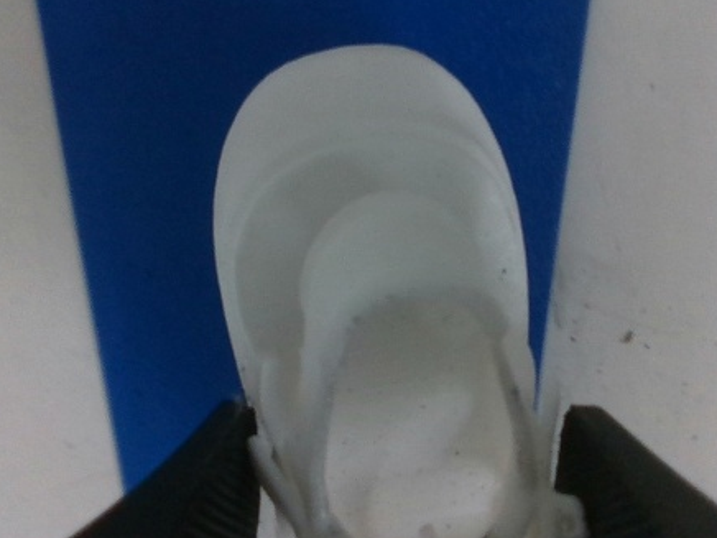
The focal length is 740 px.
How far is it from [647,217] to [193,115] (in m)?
0.094

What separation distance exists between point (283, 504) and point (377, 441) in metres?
0.017

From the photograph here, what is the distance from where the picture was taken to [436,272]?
0.131m

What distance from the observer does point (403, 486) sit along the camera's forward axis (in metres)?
0.112

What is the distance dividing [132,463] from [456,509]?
3.81 inches

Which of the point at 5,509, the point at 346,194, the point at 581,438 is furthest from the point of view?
the point at 5,509

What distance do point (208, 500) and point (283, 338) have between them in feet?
0.172

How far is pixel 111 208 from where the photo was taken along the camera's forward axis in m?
0.157

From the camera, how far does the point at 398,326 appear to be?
0.402 ft

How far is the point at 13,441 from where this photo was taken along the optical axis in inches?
6.99

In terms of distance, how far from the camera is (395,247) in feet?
0.436

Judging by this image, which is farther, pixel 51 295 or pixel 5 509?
pixel 5 509

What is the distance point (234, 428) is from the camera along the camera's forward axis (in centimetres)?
11.0

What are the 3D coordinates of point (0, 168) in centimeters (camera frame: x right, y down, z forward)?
(-7.4, -2.1, 15.5)

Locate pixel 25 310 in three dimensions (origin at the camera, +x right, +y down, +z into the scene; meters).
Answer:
(-0.074, 0.009, 0.166)

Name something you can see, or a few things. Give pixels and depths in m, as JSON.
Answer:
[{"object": "shoe", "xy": [380, 262], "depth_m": 0.131}, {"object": "mat", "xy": [150, 176], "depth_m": 0.155}]

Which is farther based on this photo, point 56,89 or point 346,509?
point 56,89

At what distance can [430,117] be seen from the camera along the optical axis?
146 millimetres
